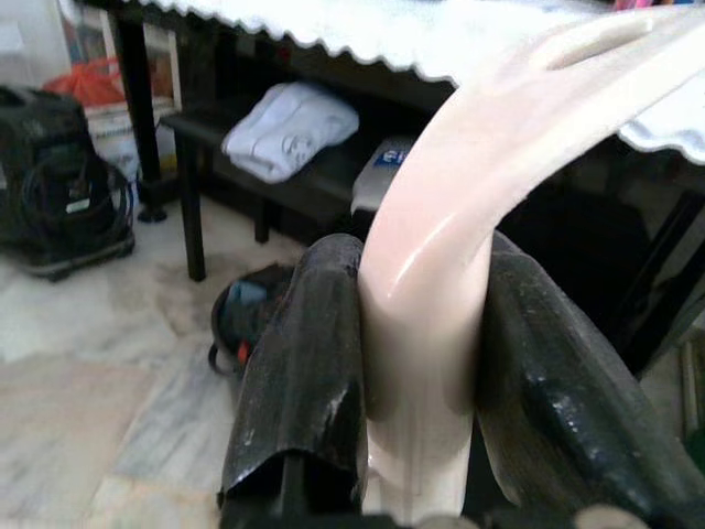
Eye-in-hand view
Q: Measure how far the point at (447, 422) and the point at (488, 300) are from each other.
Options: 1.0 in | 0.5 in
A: 1.0 in
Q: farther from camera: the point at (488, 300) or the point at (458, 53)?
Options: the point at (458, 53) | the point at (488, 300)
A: the point at (458, 53)
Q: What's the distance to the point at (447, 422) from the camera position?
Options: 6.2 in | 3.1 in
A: 3.1 in
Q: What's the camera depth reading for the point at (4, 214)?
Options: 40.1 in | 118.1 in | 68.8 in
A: 40.1 in
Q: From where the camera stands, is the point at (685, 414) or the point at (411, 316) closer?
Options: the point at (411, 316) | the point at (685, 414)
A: the point at (411, 316)
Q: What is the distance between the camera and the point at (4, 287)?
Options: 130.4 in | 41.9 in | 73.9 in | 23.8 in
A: 41.9 in
